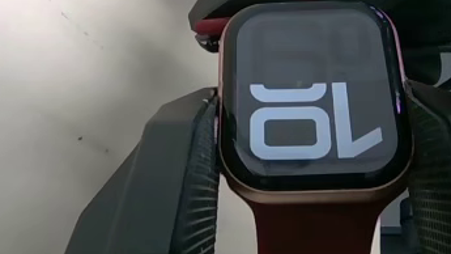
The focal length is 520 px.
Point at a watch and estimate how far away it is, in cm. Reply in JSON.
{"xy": [315, 139], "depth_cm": 8.7}
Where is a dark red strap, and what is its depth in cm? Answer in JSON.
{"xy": [315, 248], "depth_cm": 9.0}
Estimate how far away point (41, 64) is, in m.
0.142
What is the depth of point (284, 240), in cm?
8.9
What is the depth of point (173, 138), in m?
0.077
